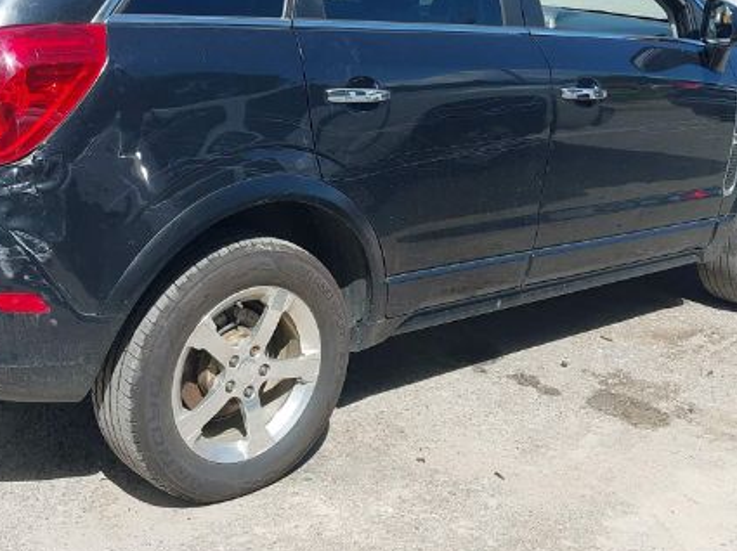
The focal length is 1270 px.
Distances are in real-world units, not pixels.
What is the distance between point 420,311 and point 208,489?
985 mm

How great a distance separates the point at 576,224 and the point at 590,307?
117 centimetres

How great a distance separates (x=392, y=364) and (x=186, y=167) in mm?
1799

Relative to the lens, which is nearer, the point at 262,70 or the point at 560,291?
the point at 262,70

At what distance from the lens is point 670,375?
498cm

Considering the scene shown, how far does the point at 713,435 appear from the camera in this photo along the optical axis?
4438 millimetres

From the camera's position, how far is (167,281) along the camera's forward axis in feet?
11.5

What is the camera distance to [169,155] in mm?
3355

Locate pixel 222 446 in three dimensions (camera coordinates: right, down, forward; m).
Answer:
(-0.43, 0.50, 3.77)

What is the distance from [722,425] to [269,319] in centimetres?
177

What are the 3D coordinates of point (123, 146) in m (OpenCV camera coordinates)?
(-0.64, -0.34, 3.28)

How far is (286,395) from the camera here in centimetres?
390

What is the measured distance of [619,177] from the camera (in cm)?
476

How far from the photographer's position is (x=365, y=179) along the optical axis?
3851 mm

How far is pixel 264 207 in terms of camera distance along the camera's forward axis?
3.71 metres

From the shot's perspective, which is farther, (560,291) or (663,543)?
(560,291)

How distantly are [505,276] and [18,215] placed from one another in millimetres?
1899

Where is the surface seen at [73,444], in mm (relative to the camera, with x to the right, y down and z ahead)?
(-949, 542, 4114)

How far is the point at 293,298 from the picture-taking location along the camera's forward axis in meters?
3.78

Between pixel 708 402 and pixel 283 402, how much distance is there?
1724 mm

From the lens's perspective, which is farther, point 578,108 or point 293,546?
point 578,108
